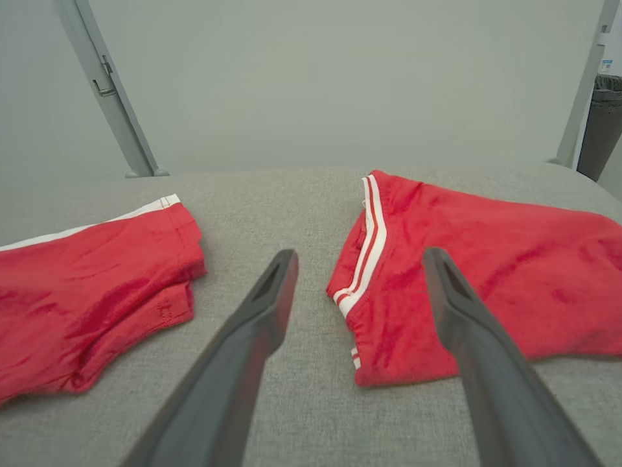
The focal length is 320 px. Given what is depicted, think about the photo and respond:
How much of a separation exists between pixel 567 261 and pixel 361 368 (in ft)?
0.513

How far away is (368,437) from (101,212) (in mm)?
360

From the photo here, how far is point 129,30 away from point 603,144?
4.150 feet

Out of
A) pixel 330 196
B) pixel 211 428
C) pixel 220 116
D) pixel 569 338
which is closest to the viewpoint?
pixel 211 428

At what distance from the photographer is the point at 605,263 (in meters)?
0.187

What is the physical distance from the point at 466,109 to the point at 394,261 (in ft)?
1.726

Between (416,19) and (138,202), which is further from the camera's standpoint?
(416,19)

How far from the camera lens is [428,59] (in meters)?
0.551

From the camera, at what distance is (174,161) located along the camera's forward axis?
782mm

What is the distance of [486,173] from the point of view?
379 millimetres

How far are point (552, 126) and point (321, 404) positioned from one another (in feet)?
2.329

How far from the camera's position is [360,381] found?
0.169 meters

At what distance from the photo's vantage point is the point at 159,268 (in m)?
0.245

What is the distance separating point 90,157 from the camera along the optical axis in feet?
2.642

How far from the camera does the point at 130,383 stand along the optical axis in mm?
203

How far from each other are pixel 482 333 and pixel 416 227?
18.0cm

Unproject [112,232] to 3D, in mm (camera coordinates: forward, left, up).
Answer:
(304, 176, 1)

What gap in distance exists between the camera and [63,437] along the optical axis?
187 millimetres

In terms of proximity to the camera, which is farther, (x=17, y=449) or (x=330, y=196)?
(x=330, y=196)

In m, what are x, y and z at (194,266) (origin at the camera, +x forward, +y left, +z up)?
(0.248, 0.085, -0.024)

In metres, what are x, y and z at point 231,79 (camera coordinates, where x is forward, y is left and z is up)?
(0.633, 0.151, 0.297)

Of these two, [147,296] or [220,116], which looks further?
[220,116]

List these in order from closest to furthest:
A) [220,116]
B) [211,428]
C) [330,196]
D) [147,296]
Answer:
[211,428]
[147,296]
[330,196]
[220,116]
